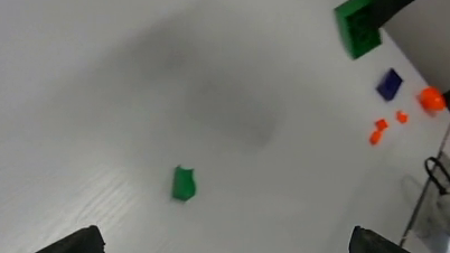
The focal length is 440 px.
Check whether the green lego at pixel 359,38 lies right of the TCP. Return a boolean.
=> True
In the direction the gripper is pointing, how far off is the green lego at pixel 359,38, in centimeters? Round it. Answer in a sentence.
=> To be level with the green lego at pixel 359,38, the gripper must still advance 27 cm.
